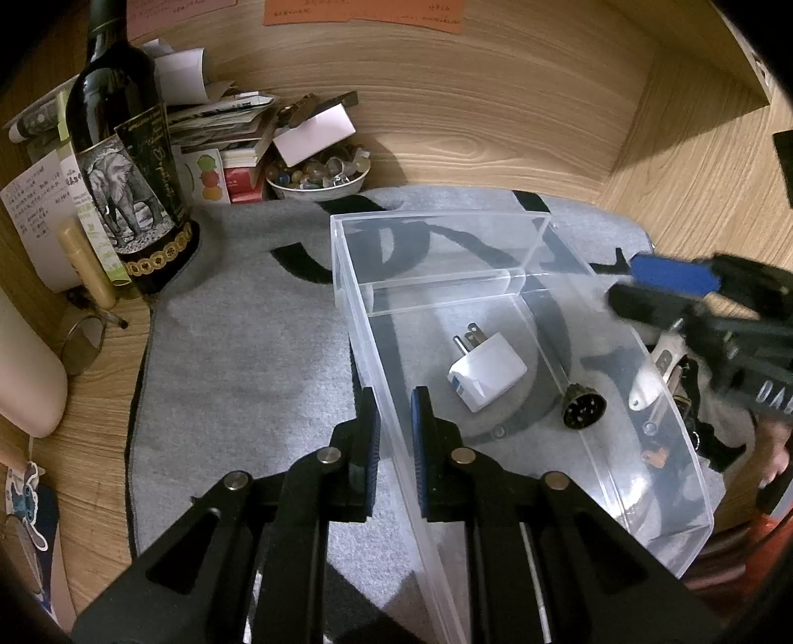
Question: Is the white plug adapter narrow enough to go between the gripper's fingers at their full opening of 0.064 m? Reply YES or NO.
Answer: YES.

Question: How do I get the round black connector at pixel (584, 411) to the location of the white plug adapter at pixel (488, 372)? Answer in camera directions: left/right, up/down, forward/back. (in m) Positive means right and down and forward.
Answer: [-0.073, -0.032, -0.007]

